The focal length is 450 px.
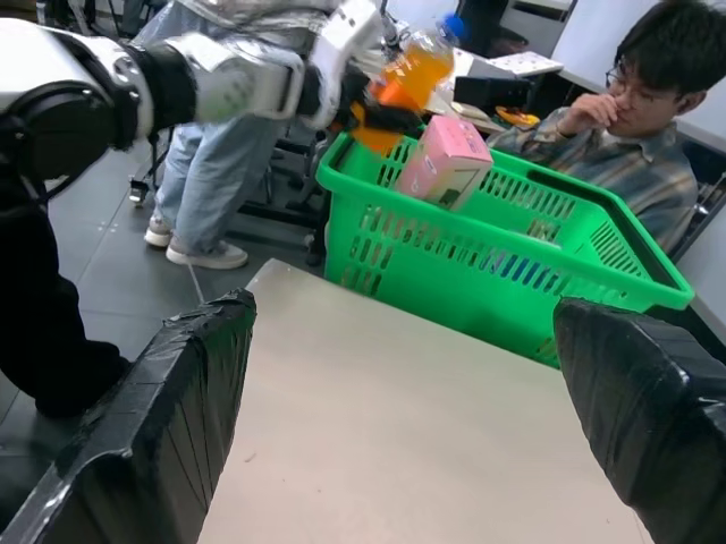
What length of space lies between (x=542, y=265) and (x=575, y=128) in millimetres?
622

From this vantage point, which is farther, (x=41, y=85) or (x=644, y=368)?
(x=41, y=85)

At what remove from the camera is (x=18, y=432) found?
101.0cm

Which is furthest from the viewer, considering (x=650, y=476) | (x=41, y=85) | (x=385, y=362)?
(x=385, y=362)

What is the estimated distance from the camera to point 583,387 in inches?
3.49

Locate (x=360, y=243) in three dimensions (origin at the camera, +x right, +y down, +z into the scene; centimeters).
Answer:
(0.2, -3.6, 53.0)

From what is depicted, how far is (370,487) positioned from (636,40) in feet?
3.251

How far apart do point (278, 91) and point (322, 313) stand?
218mm

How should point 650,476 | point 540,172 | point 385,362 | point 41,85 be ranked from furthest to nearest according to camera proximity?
point 540,172 → point 385,362 → point 41,85 → point 650,476

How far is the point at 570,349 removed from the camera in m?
0.094

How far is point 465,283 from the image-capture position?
52.1 cm

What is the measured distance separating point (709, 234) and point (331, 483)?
1.097m

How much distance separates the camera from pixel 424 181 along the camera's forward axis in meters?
0.518

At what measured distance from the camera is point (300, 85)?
403 mm

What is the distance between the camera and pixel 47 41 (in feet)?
0.823

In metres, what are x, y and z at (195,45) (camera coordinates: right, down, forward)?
(-0.122, -0.172, 0.334)

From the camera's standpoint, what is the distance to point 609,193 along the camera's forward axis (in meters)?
0.687

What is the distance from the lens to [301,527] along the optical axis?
284 millimetres

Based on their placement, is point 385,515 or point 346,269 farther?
point 346,269

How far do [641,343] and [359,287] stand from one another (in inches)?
19.43

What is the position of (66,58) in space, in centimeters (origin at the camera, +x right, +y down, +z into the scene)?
(-16.7, -12.3, 25.3)

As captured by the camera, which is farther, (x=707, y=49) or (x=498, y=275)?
(x=707, y=49)

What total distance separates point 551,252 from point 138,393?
0.473 meters
